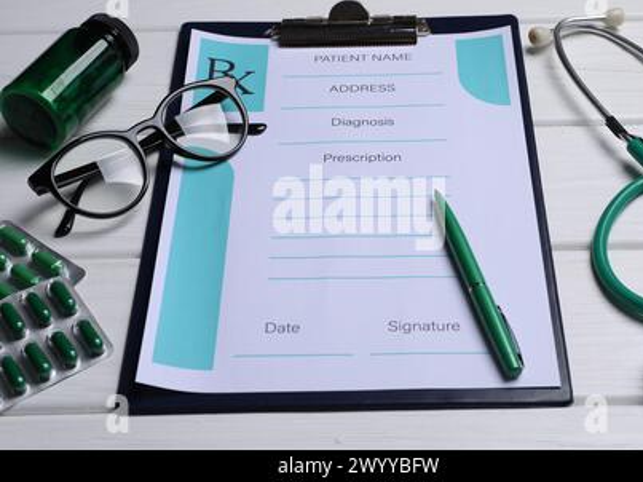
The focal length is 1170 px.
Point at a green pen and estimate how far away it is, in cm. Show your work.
Position in the image: (481, 294)
Opposite edges: (434, 190), (516, 377)
Span in pixels = √((516 − 434)² + (377 − 190)²) = 204 px
Physical span ≈ 11.2 cm
Depth = focal length × physical span ÷ span in pixels = 1170 × 11.2 ÷ 204 = 64.2 cm
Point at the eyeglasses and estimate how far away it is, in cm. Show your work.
Position in the image: (123, 154)
Opposite edges: (37, 192), (241, 102)
Span in pixels = √((241 − 37)² + (192 − 102)²) = 223 px
Physical span ≈ 13.7 cm
Depth = focal length × physical span ÷ span in pixels = 1170 × 13.7 ÷ 223 = 71.9 cm
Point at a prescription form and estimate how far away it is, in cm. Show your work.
Position in the image: (350, 225)
Opposite edges: (139, 369), (519, 107)
Span in pixels = √((519 − 139)² + (369 − 107)²) = 462 px
Physical span ≈ 27.0 cm
Depth = focal length × physical span ÷ span in pixels = 1170 × 27.0 ÷ 462 = 68.4 cm
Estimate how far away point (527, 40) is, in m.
0.784
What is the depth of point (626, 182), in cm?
70.8
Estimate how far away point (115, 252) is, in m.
0.690
